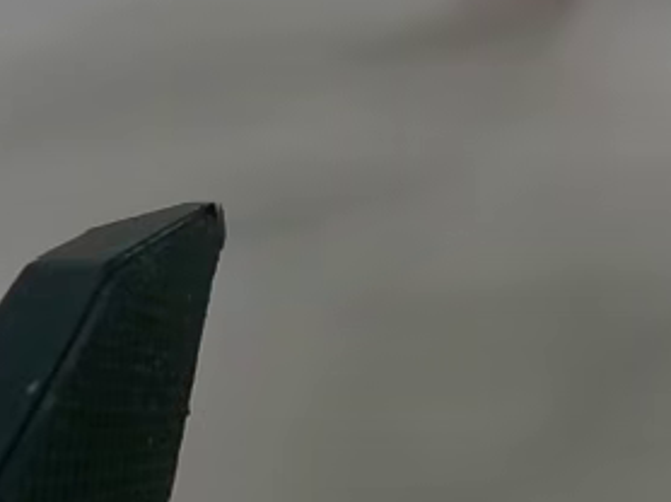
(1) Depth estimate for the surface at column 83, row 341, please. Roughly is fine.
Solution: 0.07 m.
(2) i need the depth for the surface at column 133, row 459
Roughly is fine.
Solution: 0.08 m.
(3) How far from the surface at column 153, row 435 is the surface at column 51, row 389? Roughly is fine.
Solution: 0.02 m.
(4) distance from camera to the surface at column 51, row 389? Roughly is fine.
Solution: 0.07 m.
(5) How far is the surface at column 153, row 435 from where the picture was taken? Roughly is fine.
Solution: 0.08 m.
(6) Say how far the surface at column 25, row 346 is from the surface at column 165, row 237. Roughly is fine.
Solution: 0.02 m.
